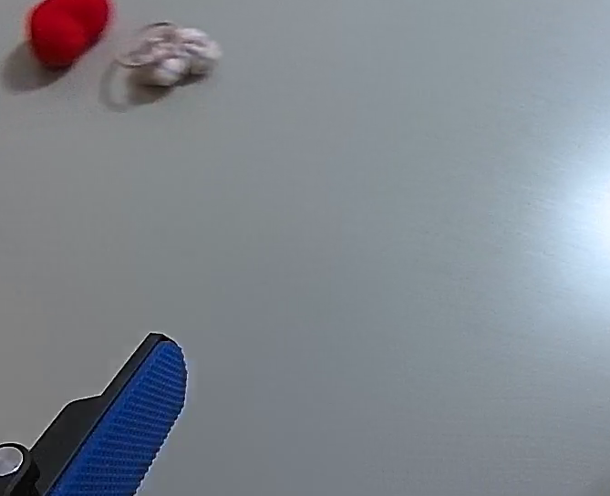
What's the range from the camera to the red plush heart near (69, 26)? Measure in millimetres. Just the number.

241

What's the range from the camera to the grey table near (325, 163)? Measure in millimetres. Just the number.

215

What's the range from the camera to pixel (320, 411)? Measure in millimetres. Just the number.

164

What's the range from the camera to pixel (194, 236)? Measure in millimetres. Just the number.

199

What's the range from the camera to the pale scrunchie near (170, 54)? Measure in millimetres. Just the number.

238

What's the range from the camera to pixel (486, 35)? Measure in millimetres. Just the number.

258

